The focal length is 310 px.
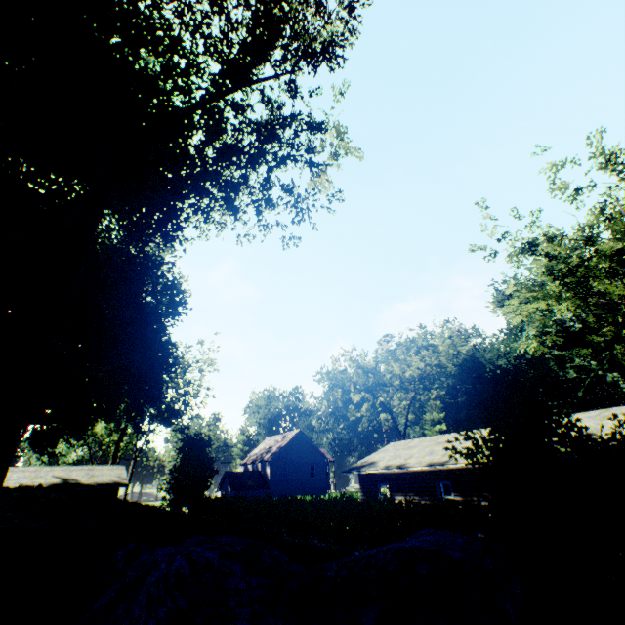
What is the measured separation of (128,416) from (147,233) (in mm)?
19964

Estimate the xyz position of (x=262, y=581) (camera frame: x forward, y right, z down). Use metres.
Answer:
(4.12, -0.66, 3.55)

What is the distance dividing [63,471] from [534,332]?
64.9 m

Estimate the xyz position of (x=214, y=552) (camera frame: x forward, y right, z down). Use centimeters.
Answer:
(392, -123, 301)

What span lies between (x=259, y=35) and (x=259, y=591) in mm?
11700

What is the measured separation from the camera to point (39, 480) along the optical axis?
29.7 metres

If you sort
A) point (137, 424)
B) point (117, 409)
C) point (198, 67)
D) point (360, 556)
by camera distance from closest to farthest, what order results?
1. point (360, 556)
2. point (198, 67)
3. point (137, 424)
4. point (117, 409)

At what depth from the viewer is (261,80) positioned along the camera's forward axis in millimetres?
12414

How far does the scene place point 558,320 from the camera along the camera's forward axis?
158 ft

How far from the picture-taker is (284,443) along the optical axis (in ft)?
156

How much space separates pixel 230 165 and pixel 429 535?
59.4 feet

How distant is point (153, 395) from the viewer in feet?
108

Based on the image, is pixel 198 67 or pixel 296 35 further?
pixel 296 35

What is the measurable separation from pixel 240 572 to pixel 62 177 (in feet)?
81.8

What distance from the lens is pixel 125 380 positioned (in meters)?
28.5

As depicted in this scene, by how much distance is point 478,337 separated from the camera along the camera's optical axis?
72.3 metres

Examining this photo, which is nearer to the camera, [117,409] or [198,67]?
[198,67]

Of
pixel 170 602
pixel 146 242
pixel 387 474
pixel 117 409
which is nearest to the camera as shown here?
pixel 170 602

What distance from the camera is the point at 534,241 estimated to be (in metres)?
27.4

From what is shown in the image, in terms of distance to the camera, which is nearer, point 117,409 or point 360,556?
point 360,556

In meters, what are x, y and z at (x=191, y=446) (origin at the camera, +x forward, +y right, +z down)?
(26.69, -10.30, 11.47)

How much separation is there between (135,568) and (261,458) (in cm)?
4887

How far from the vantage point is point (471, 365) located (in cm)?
696
